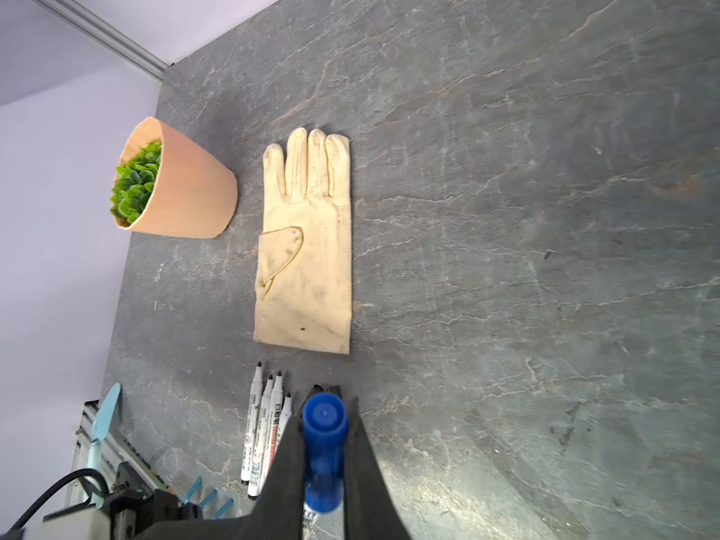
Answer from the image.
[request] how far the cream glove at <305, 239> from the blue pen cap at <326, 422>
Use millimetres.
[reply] Best guess: 275 millimetres.
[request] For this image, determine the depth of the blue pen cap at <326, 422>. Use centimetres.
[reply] Maybe 8.4 centimetres.
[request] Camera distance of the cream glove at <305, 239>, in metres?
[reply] Estimated at 0.351 metres.
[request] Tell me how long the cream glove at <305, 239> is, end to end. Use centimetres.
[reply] 23.4 centimetres.
